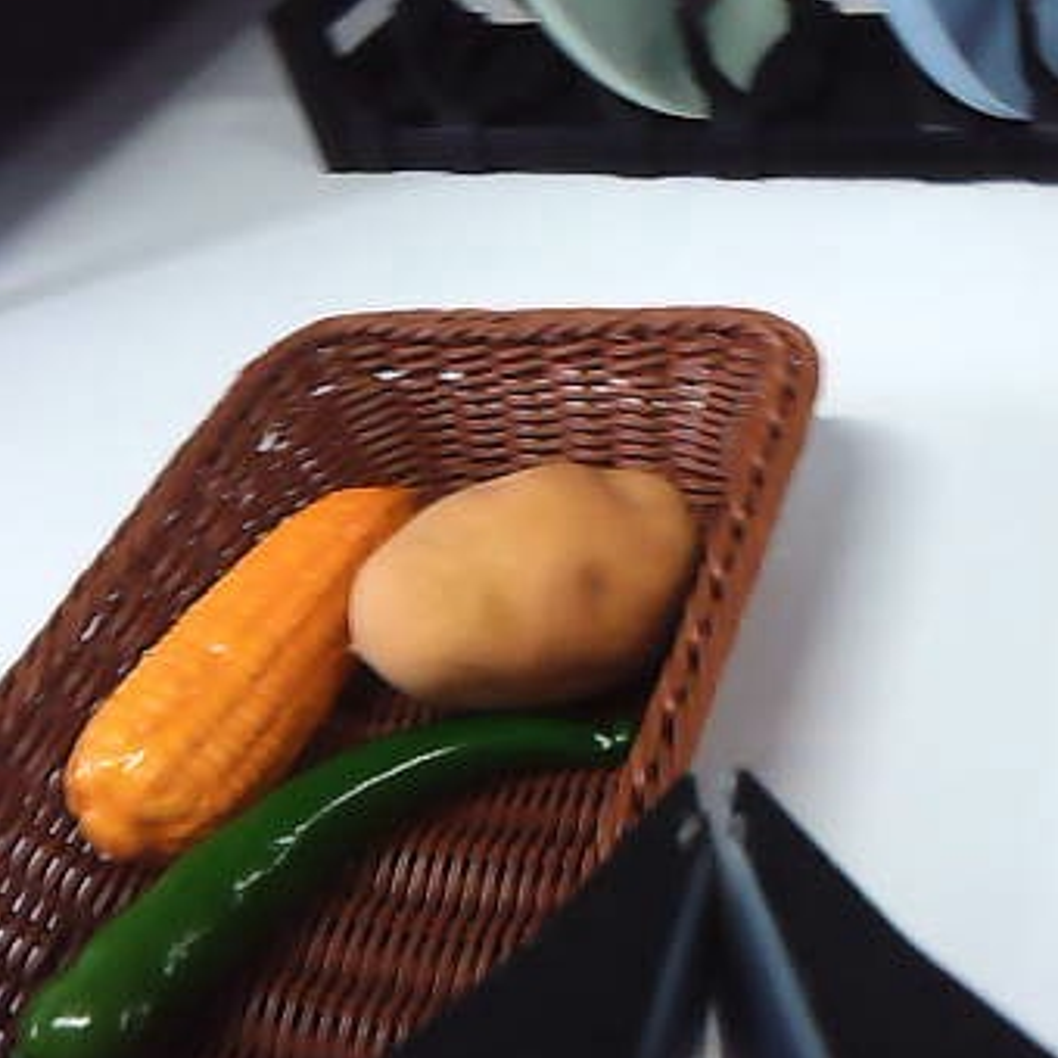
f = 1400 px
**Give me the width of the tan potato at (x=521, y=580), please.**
6.0 centimeters

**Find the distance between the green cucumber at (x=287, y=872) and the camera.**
34.2 centimeters

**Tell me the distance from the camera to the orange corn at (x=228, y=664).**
36.7 centimeters

